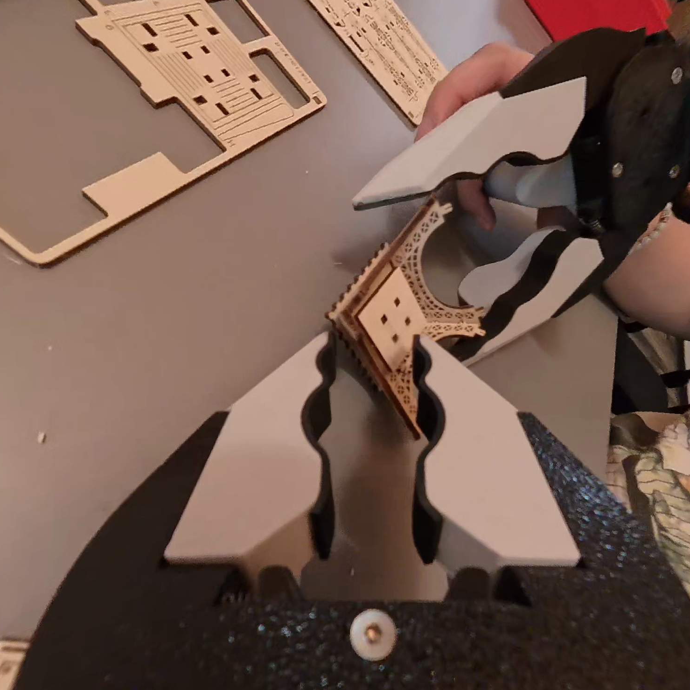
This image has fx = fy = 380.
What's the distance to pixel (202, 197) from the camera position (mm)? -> The depth at pixel (202, 197) is 159 mm.
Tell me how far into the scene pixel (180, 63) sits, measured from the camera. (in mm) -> The camera is separated from pixel (180, 63) by 172 mm.
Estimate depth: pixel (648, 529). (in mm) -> Pixel (648, 529) lies at roughly 239 mm from the camera.
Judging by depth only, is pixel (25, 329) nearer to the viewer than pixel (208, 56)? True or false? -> true
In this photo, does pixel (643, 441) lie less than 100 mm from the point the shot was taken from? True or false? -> false
